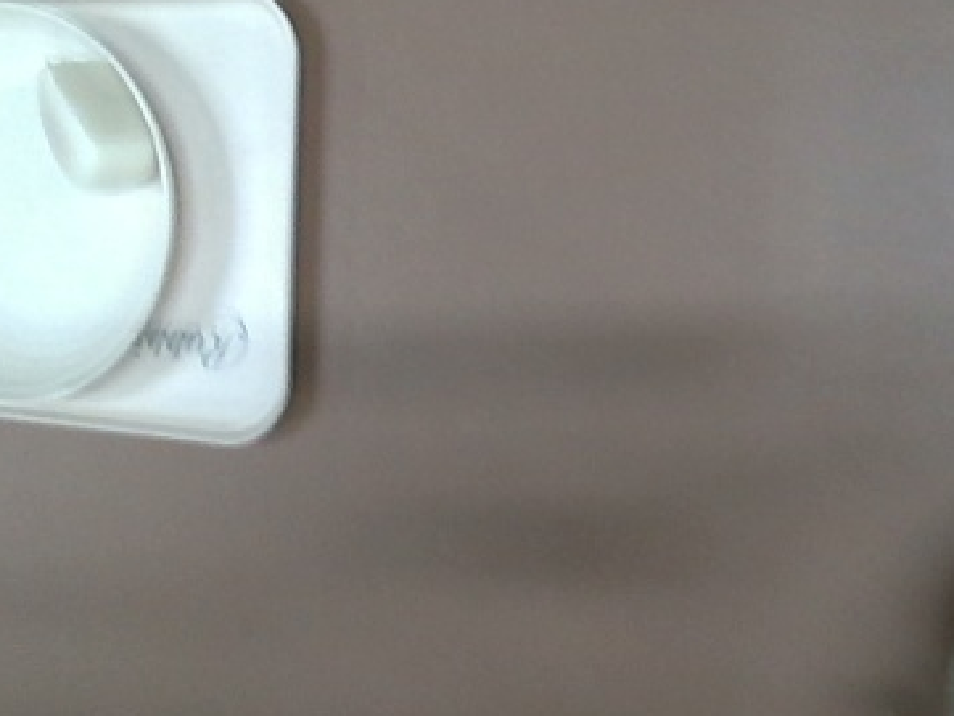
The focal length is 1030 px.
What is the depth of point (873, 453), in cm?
43.5
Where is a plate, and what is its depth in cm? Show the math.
Location: (14, 270)
Opposite edges: (10, 3), (10, 397)
Size in the image = 397 - 3 = 394 px
True size ≈ 20.2 cm
Distance = focal length * true size / size in the image = 1030 * 20.2 / 394 = 52.8 cm
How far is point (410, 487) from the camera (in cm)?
49.4
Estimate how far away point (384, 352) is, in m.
0.490
